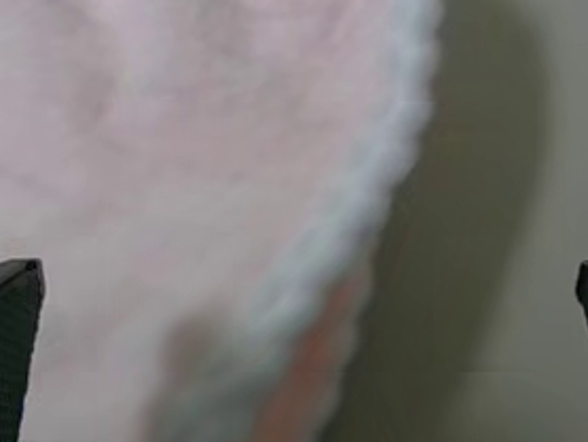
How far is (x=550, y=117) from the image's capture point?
0.154 meters

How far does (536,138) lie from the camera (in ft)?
0.502

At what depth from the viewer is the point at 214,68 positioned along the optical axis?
0.157m

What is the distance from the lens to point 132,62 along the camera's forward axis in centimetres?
16.0

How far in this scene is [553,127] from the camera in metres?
0.154

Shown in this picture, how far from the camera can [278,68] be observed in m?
0.155

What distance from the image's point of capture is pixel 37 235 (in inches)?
5.89

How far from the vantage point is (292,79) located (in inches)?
6.06

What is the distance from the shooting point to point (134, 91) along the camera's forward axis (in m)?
0.157
